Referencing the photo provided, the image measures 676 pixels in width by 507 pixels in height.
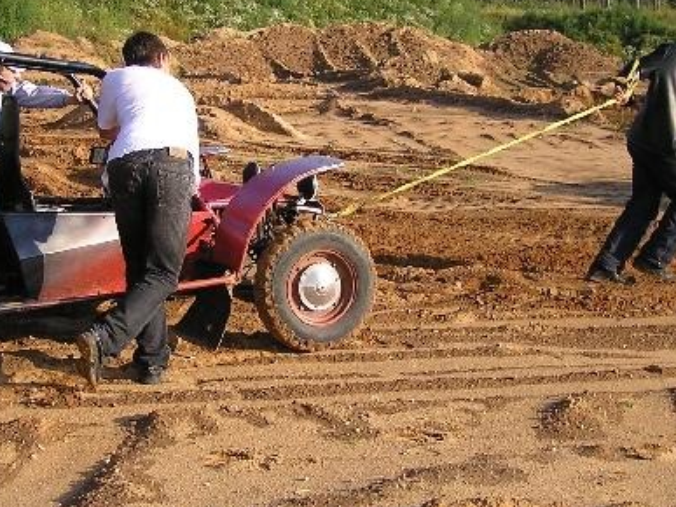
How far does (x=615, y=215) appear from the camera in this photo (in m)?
11.2

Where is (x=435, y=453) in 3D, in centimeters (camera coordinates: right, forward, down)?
(42, 513, 87)

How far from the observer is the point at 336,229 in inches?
260

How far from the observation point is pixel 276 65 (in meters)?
27.1

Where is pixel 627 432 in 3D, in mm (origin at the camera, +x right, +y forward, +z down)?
(1335, 5476, 825)

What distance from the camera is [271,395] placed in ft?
19.2

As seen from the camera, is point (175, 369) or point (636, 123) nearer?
point (175, 369)

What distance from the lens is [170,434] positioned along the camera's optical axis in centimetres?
525

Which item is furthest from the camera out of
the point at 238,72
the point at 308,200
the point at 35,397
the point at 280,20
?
the point at 280,20

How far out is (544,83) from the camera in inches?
1083

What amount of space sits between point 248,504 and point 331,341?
2.16m

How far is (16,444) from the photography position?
5086mm

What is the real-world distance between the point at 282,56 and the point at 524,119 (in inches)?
440

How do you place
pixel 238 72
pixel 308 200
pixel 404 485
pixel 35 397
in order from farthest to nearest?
pixel 238 72 > pixel 308 200 > pixel 35 397 > pixel 404 485

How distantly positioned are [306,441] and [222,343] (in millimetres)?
1618

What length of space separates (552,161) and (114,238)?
9.42 m

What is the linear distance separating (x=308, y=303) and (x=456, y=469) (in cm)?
187

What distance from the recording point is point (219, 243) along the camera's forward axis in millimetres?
6438

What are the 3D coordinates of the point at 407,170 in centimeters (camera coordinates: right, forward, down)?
(83, 1397, -99)

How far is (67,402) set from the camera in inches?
223

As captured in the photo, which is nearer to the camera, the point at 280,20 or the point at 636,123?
the point at 636,123

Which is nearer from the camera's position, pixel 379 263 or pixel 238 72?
pixel 379 263

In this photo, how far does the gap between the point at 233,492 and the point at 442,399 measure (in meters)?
1.56
